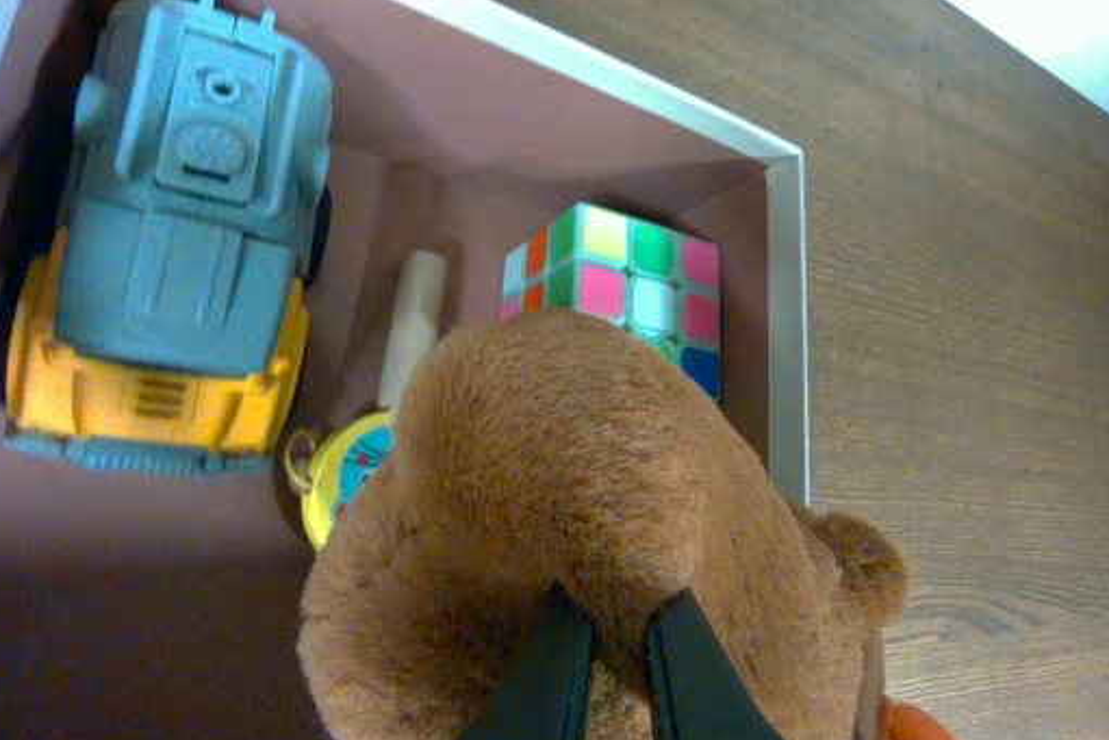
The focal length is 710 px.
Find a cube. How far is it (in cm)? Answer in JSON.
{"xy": [608, 265], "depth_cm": 21.7}
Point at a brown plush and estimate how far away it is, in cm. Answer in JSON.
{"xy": [569, 476], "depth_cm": 9.2}
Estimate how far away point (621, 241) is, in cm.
22.1
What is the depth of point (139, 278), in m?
0.140
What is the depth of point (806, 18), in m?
0.397
